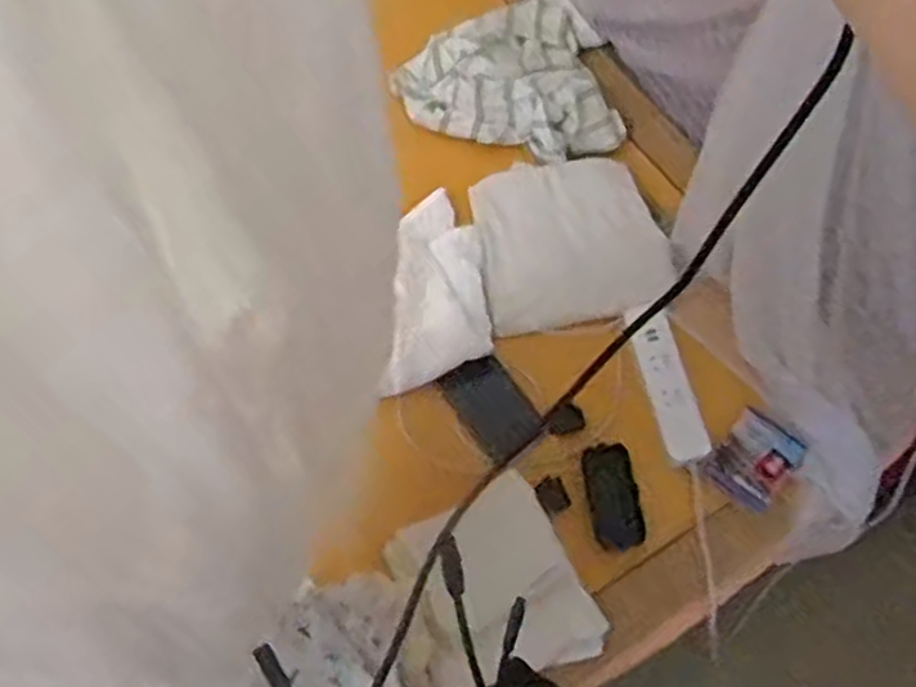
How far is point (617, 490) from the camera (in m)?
0.935
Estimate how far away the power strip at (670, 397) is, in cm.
99.5
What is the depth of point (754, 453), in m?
0.950
